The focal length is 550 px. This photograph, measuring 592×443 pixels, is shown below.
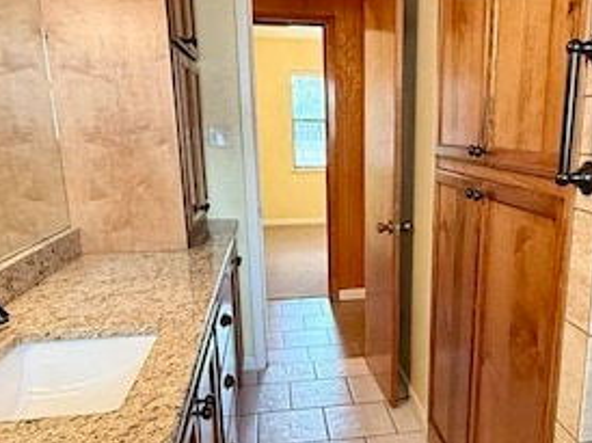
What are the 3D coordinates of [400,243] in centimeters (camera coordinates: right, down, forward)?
(55, 12, 273)

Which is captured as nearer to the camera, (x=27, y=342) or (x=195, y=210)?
(x=27, y=342)

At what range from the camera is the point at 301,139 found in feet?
25.3

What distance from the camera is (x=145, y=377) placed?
114 cm

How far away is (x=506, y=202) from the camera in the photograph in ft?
4.89

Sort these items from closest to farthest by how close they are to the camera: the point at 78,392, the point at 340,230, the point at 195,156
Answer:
the point at 78,392 → the point at 195,156 → the point at 340,230

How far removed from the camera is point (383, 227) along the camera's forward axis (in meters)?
2.68

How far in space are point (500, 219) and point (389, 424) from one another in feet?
4.65

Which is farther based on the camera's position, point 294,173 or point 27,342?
point 294,173

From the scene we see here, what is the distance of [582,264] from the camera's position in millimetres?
1074

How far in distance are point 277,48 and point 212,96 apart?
15.2 feet

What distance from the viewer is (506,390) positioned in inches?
58.5

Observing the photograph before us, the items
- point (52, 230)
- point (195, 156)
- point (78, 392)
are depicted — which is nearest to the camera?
point (78, 392)

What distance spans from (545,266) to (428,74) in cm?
134

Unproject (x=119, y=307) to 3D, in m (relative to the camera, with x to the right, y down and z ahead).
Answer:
(-0.47, 0.25, 1.64)

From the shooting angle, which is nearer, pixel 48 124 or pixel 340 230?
pixel 48 124

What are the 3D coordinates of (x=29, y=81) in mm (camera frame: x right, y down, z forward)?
(-869, -459, 2143)

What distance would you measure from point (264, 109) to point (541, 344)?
6527mm

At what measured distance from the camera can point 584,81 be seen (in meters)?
1.07

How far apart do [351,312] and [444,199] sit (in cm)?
227

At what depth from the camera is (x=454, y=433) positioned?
199 centimetres

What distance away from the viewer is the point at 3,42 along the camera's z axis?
2.00 metres

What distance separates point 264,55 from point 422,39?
5138mm
